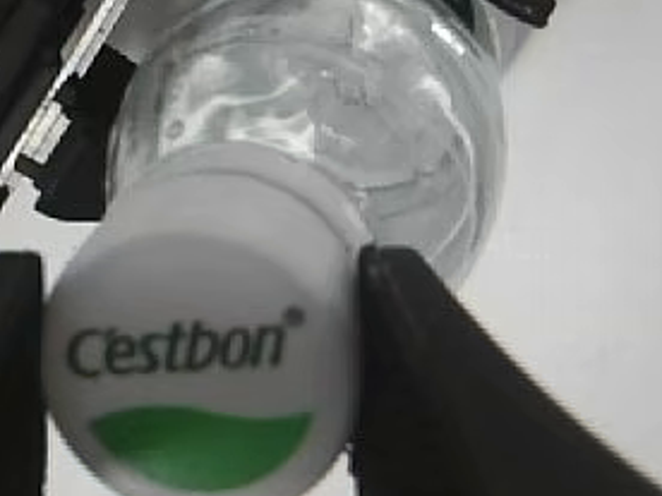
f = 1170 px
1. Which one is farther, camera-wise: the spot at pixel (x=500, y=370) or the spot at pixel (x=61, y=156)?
spot at pixel (x=61, y=156)
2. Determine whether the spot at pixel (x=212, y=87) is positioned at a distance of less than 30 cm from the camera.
yes
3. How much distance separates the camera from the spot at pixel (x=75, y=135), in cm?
22.6
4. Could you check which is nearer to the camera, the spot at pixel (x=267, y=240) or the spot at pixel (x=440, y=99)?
spot at pixel (x=267, y=240)
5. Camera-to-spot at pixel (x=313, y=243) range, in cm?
11.0
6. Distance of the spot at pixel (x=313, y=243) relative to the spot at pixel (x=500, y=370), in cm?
2.2
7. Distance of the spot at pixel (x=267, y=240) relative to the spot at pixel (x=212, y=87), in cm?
4.9
